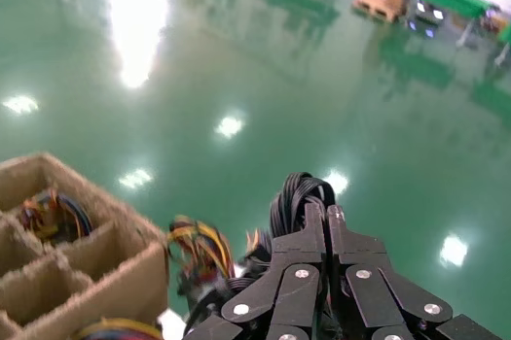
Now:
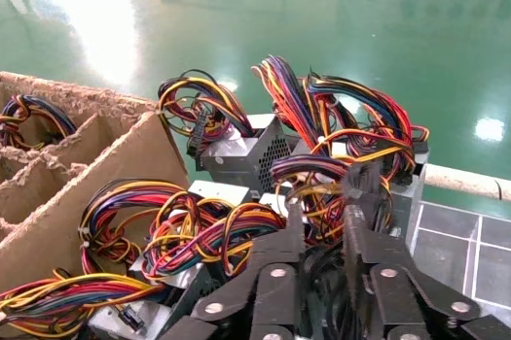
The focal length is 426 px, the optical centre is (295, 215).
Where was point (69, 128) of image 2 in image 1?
[85, 229]
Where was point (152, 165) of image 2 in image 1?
[143, 287]
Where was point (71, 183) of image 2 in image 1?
[74, 298]
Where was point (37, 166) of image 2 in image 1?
[49, 265]
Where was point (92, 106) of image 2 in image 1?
[112, 215]
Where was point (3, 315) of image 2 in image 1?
out of view
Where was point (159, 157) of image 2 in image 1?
[151, 281]
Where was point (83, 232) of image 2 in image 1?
out of view
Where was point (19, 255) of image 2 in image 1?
out of view
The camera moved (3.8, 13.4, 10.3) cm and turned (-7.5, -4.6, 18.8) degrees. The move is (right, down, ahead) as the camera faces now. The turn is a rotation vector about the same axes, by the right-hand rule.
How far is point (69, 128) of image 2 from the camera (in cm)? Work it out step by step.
Same point in image 1: (85, 229)
Lens distortion: small
Corrected for the turn = (85, 229) rotated by (7.5, 4.6, -18.8) degrees = (133, 234)
Shift in y = 234 - 128 = 106 px
Pixels from centre = 234 - 215 = 19 px
Depth = (focal length * move down - pixels from centre * move ahead) / shift = (426 * 13.4 - 19 * 10.3) / 106 = (5708.4 - 195.7) / 106 = 5512.7 / 106 = 52.0 cm
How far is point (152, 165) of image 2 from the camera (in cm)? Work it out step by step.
Same point in image 1: (143, 287)
Lens distortion: small
Corrected for the turn = (143, 287) rotated by (7.5, 4.6, -18.8) degrees = (203, 268)
Shift in y = 268 - 165 = 103 px
Pixels from centre = 268 - 215 = 53 px
Depth = (focal length * move down - pixels from centre * move ahead) / shift = (426 * 13.4 - 53 * 10.3) / 103 = (5708.4 - 545.9) / 103 = 5162.5 / 103 = 50.1 cm
